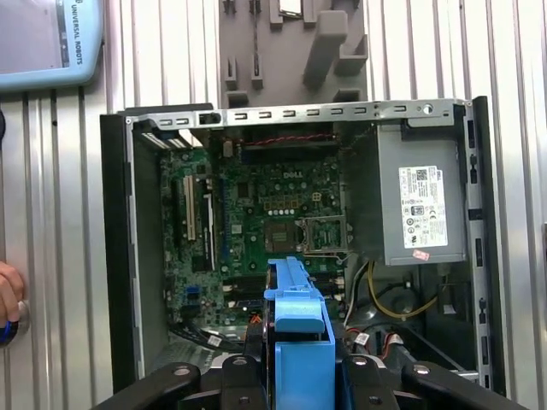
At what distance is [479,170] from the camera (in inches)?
12.45

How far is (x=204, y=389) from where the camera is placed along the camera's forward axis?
0.11m

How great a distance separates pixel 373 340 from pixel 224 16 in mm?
495

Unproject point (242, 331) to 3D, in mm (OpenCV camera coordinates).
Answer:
(-38, 162, 445)

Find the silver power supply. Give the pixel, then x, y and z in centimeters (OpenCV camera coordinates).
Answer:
[422, 206], at (14.5, -0.2, 32.5)

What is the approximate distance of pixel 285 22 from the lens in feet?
1.57

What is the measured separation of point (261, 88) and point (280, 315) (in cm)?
40.8

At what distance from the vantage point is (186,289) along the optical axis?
455mm

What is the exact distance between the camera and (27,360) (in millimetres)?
473

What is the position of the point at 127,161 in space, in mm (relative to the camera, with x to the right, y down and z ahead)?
(-132, -43, 310)

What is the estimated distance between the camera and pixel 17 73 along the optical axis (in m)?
0.45

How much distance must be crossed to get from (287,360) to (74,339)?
473 millimetres

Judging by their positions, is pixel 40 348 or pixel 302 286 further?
pixel 40 348

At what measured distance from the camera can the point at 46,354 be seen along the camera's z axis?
1.553 feet

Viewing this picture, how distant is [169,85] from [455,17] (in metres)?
0.43

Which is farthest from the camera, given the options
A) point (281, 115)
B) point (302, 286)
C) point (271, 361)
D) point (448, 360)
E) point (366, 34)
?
point (366, 34)

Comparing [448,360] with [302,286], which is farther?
[448,360]

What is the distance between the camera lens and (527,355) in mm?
486
